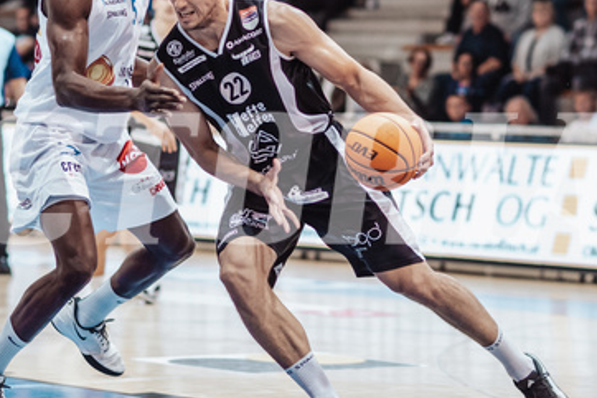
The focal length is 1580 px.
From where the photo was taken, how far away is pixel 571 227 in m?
14.0

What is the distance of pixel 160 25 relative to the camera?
10551 millimetres

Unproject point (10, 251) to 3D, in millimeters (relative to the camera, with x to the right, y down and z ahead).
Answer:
(-2925, 537, 16007)

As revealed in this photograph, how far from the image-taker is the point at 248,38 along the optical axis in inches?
234

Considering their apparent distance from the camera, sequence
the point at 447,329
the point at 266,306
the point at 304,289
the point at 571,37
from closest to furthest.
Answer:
the point at 266,306 → the point at 447,329 → the point at 304,289 → the point at 571,37

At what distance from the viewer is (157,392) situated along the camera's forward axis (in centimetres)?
758

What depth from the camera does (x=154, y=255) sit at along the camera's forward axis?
6604mm

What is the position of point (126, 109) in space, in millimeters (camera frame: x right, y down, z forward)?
(-642, -332, 5868)

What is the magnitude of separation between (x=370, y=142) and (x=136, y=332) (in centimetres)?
428

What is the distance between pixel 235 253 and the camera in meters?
5.90

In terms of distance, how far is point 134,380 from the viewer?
7.94 meters

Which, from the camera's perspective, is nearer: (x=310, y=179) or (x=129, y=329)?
(x=310, y=179)

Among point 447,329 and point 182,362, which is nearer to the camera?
point 182,362

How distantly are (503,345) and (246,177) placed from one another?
1.22 meters

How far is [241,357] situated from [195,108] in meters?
3.12

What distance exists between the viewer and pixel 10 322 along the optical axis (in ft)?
20.4

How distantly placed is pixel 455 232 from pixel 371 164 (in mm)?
8797

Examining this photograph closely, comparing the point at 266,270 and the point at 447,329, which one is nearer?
the point at 266,270

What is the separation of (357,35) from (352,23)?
175mm

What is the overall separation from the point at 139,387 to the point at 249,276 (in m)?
2.07

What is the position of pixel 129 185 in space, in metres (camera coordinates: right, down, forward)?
(-0.69, -0.05, 6.46)

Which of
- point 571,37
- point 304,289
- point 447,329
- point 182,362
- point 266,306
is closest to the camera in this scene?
point 266,306

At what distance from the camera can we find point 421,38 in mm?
19225
